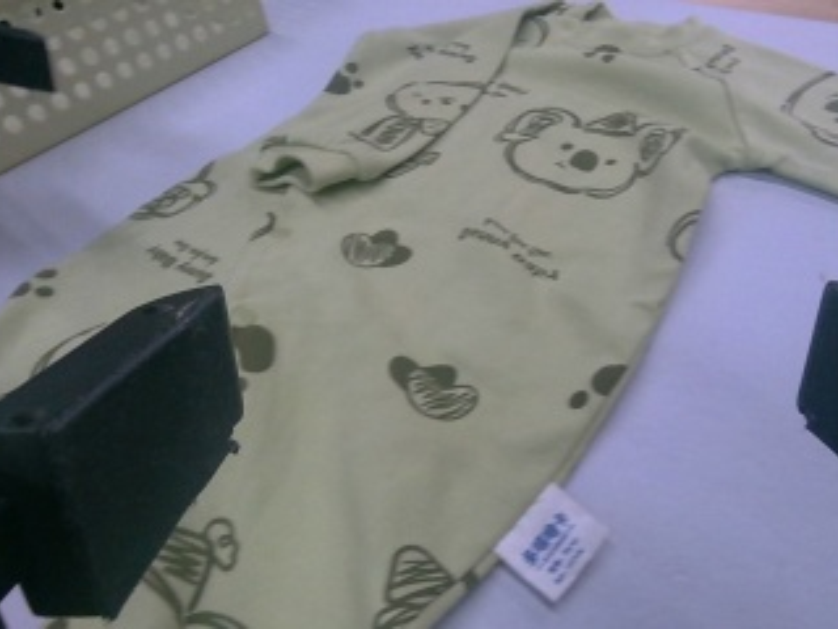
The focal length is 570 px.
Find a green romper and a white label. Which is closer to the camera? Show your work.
Green romper: pixel (449, 263), depth ≈ 23.7 cm
White label: pixel (553, 541), depth ≈ 15.7 cm
Comparison: 15.7 < 23.7
Closer: white label
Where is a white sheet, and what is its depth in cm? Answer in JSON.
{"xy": [734, 522], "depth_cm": 15.6}
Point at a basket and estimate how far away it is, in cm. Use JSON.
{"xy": [108, 66], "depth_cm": 36.4}
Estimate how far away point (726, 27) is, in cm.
36.1
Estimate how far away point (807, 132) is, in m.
0.27
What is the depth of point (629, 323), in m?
0.20
